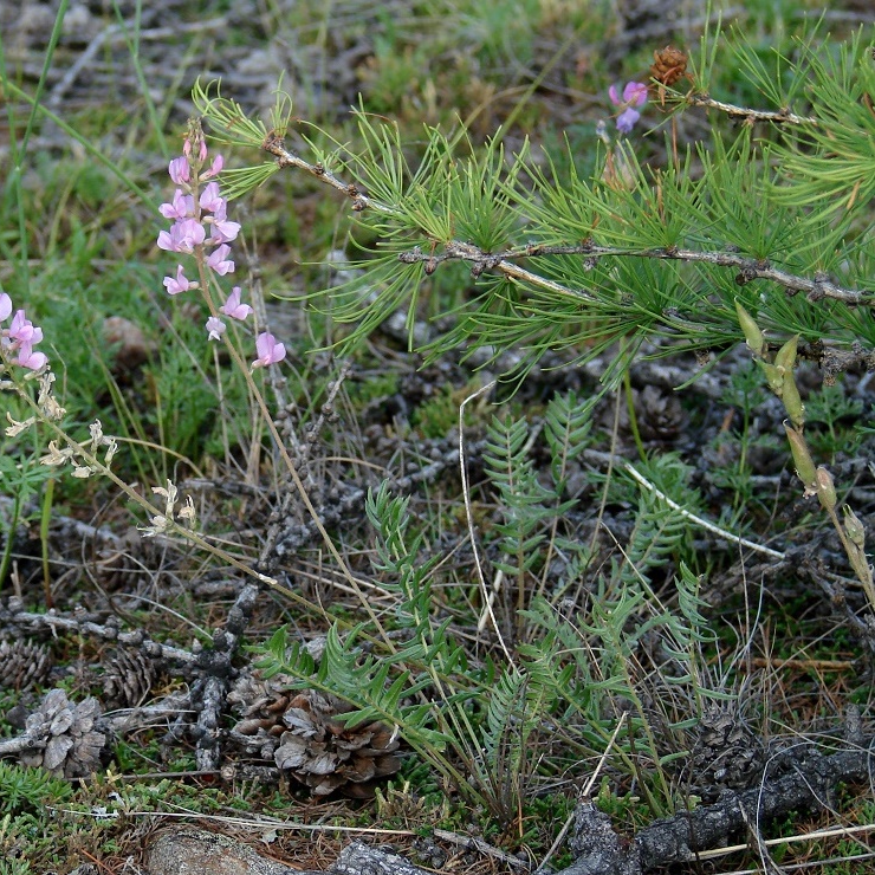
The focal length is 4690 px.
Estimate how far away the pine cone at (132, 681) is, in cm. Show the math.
Edges: (129, 647), (129, 707)
Physical span: about 2.4 cm
Span in pixels = 707 - 647 = 60 px
Depth = focal length * physical span / span in pixels = 4690 * 2.4 / 60 = 187.6 cm
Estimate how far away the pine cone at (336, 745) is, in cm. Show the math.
Edges: (275, 748), (399, 747)
Physical span: about 4.9 cm
Span in pixels = sqrt((399 - 275)^2 + (748 - 747)^2) = 124 px
Depth = focal length * physical span / span in pixels = 4690 * 4.9 / 124 = 185.3 cm
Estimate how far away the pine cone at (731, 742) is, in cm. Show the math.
Edges: (713, 701), (713, 795)
Physical span: about 3.6 cm
Span in pixels = 795 - 701 = 94 px
Depth = focal length * physical span / span in pixels = 4690 * 3.6 / 94 = 179.6 cm
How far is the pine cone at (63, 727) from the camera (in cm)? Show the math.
Edges: (62, 689), (62, 776)
Physical span: about 3.5 cm
Span in pixels = 776 - 689 = 87 px
Depth = focal length * physical span / span in pixels = 4690 * 3.5 / 87 = 188.7 cm
